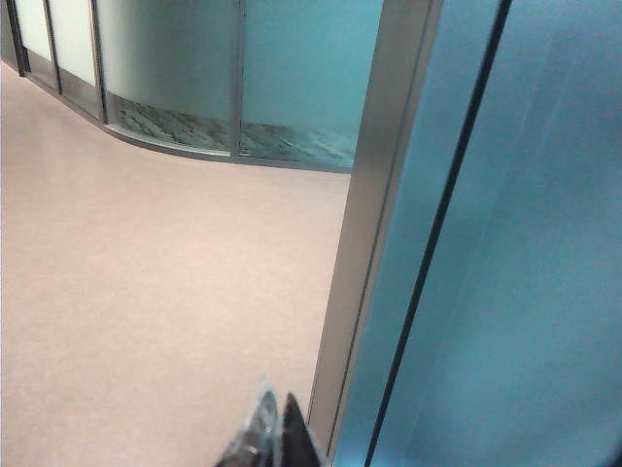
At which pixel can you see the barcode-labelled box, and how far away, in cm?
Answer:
The camera can't see the barcode-labelled box from here.
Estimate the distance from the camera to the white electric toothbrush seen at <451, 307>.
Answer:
I don't see the white electric toothbrush anywhere in the frame.
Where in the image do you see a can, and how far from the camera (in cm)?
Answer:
I don't see a can.
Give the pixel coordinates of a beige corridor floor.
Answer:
<146, 292>
